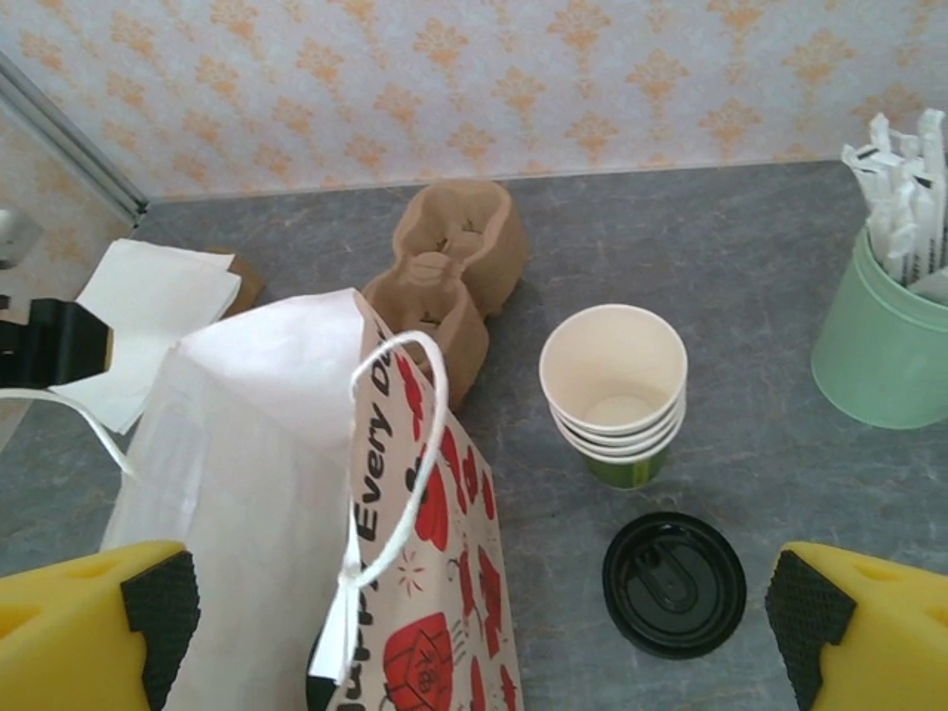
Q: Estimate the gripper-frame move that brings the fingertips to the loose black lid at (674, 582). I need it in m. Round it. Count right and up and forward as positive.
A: [0.13, -0.24, 0.21]
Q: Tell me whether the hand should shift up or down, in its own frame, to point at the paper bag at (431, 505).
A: down
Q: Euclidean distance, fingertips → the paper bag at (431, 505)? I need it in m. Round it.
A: 0.22
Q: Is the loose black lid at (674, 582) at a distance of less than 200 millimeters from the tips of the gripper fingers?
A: No
